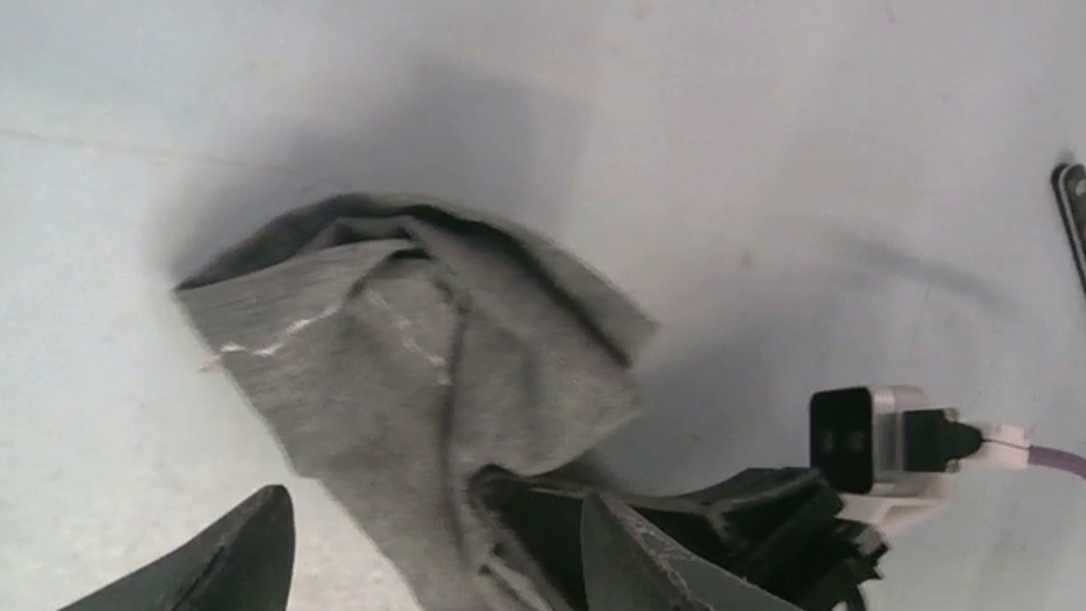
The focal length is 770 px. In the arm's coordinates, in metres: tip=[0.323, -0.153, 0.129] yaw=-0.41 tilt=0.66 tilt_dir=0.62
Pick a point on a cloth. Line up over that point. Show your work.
Cloth: at (427, 345)
Going straight down, the gripper lands at: (319, 378)
Offset right in the picture ~ 0.036 m
Offset up in the picture ~ 0.008 m
Picture right, in the arm's axes = (cos(yaw), sin(yaw)) = (cos(-0.41), sin(-0.41)) = (0.917, -0.399)
Picture up, in the arm's axes = (-sin(yaw), cos(yaw)) = (0.399, 0.917)
Move = offset right * picture right + offset up * picture up = 0.036 * (0.917, -0.399) + 0.008 * (0.399, 0.917) = (0.036, -0.007) m
Goal = tip + move = (0.323, -0.153) + (0.036, -0.007) = (0.359, -0.160) m
Distance to move = sqrt(0.036**2 + (-0.007)**2) = 0.037 m
Lined up before moving (within 0.02 m)? 0.037 >= 0.02, so no
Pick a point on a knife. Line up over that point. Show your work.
Knife: at (1070, 180)
Going straight down, the gripper lands at: (319, 378)
Offset right in the picture ~ 0.365 m
Offset up in the picture ~ 0.054 m
Picture right, in the arm's axes = (cos(yaw), sin(yaw)) = (cos(-0.41), sin(-0.41)) = (0.917, -0.399)
Picture up, in the arm's axes = (-sin(yaw), cos(yaw)) = (0.399, 0.917)
Move = offset right * picture right + offset up * picture up = 0.365 * (0.917, -0.399) + 0.054 * (0.399, 0.917) = (0.356, -0.096) m
Goal = tip + move = (0.323, -0.153) + (0.356, -0.096) = (0.679, -0.249) m
Distance to move = sqrt(0.356**2 + (-0.096)**2) = 0.369 m
Lined up before moving (within 0.02 m)? 0.369 >= 0.02, so no
